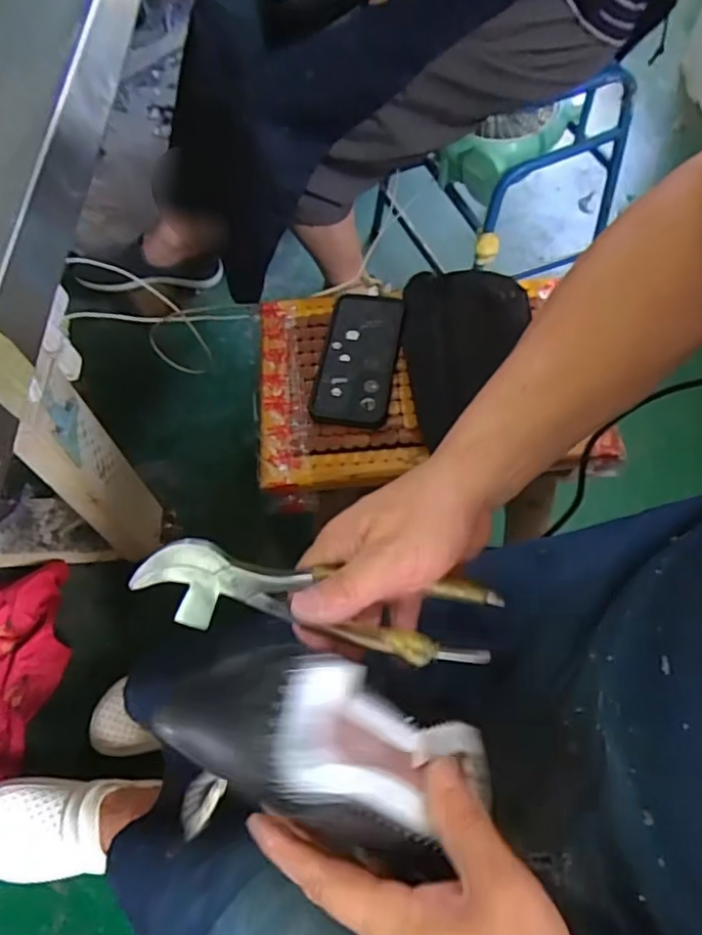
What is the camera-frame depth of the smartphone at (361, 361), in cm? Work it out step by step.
Opposite edges: (368, 295), (345, 426)
Physical size across the line of sight ~ 14.3 cm
Size in the image = sqrt((368 - 345)**2 + (426 - 295)**2) = 133 px
Focal length ~ 610 px
Distance = focal length * physical size / size in the image = 610 * 14.3 / 133 = 65.6 cm
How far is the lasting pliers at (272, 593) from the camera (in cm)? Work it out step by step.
Opposite edges: (154, 553), (501, 607)
Physical size across the line of sight ~ 19.1 cm
Size in the image = sqrt((501 - 154)**2 + (607 - 553)**2) = 351 px
Distance = focal length * physical size / size in the image = 610 * 19.1 / 351 = 33.2 cm
